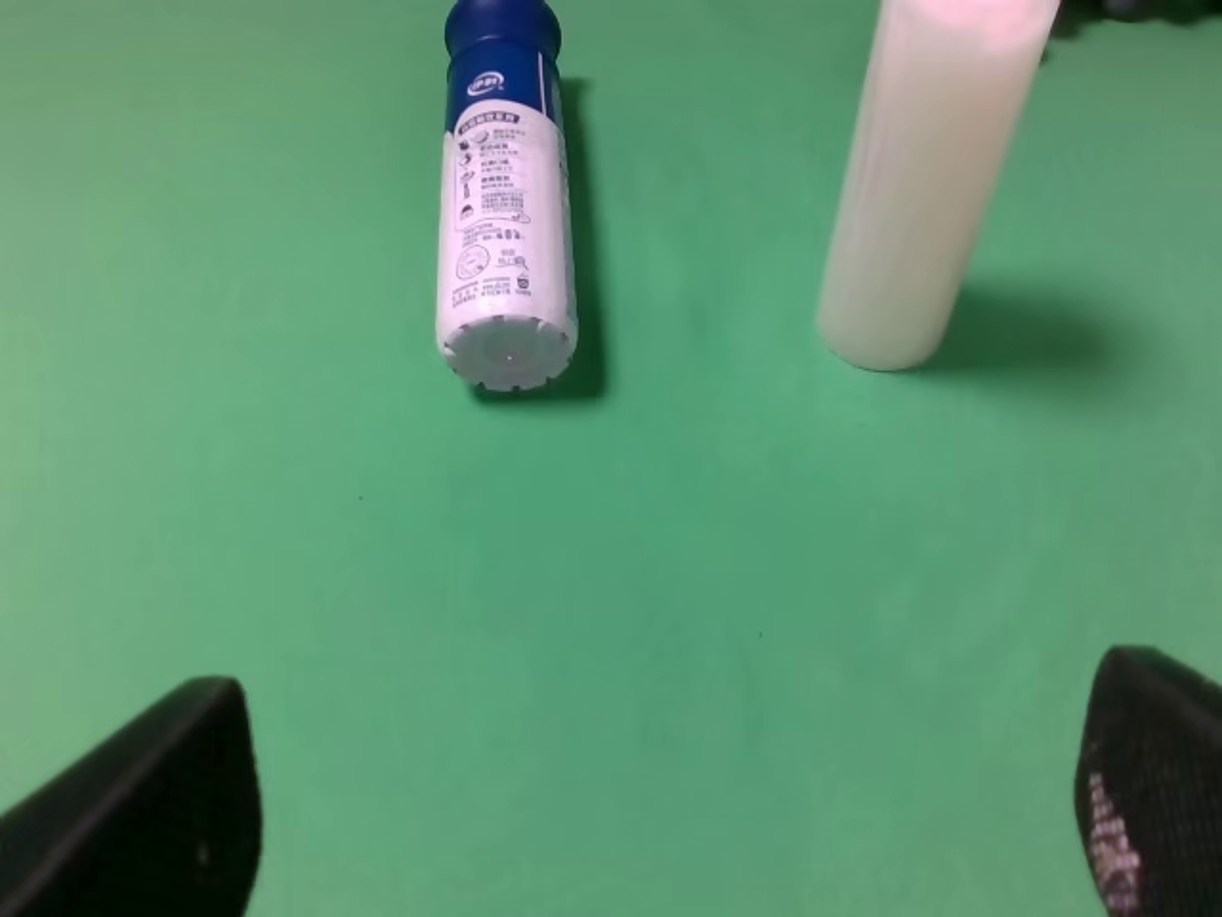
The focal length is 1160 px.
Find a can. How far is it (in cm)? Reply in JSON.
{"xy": [506, 213], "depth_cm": 40.4}
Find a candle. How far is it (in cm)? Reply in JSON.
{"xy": [927, 182], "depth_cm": 35.2}
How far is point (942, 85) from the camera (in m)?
0.324
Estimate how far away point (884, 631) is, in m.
0.348
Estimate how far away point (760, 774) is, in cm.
32.1
